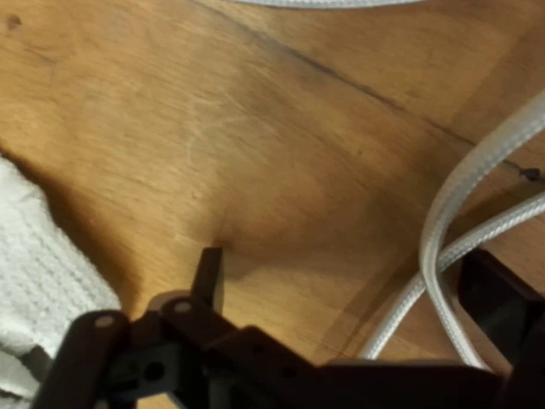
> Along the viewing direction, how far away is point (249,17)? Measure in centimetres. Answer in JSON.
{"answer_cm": 14.0}
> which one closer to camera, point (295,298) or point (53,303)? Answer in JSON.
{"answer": "point (53,303)"}
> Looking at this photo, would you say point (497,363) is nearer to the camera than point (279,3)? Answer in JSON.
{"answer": false}
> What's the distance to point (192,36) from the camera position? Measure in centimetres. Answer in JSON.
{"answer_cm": 14.3}
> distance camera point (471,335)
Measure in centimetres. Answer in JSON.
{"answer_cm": 16.9}
